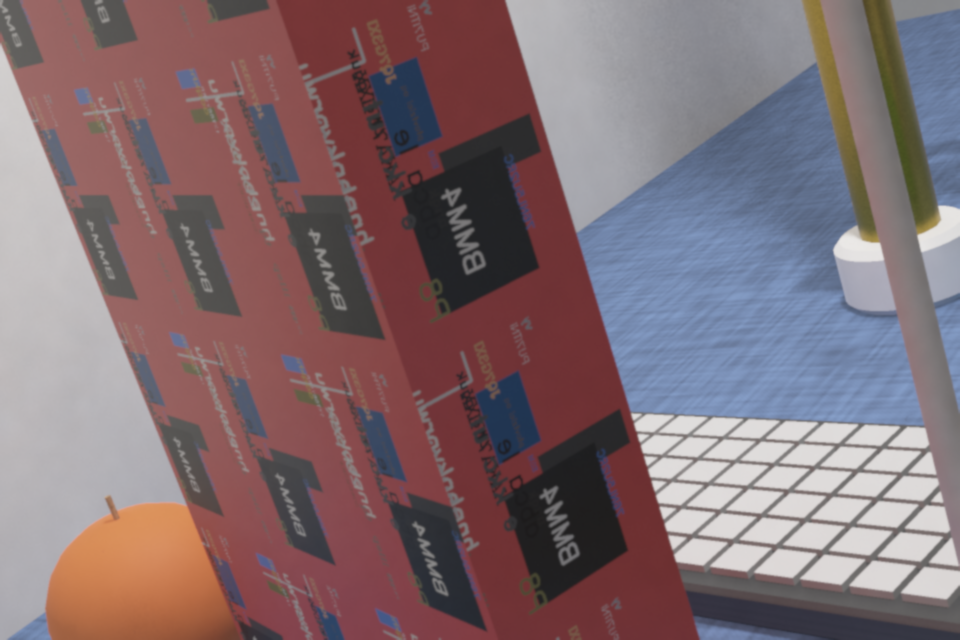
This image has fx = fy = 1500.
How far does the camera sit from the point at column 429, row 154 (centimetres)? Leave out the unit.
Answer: 33.4
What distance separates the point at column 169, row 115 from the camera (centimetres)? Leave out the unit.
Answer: 38.2
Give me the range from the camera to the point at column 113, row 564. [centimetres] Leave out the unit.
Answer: 57.0
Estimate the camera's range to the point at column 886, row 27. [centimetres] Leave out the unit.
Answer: 72.2
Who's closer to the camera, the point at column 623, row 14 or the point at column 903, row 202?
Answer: point at column 903, row 202
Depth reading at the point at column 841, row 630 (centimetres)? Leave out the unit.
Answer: 48.8
